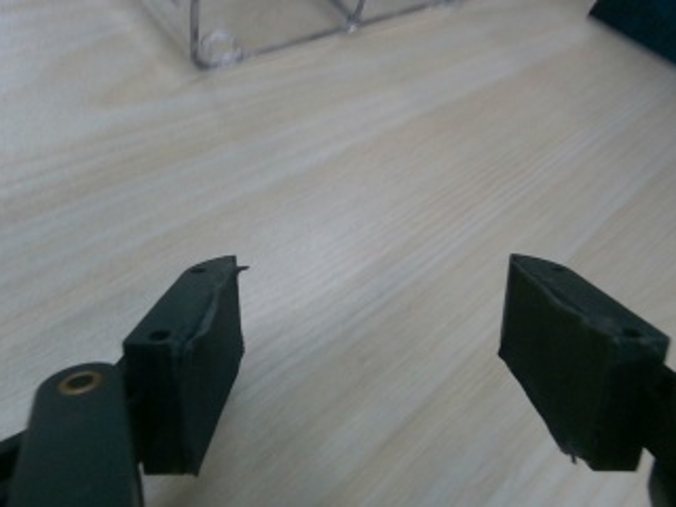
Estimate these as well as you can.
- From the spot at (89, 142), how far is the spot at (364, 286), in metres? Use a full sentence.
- The spot at (89, 142) and the spot at (364, 286) sit about 0.097m from each other.
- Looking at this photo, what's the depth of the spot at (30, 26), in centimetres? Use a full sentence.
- From where the picture was taken, the spot at (30, 26) is about 16.0cm away.
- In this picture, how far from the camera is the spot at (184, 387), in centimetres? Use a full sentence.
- The spot at (184, 387) lies at roughly 6.4cm from the camera.
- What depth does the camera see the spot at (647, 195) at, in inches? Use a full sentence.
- The spot at (647, 195) lies at roughly 8.4in from the camera.
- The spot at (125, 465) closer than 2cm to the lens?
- No.
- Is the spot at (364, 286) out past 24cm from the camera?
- No.
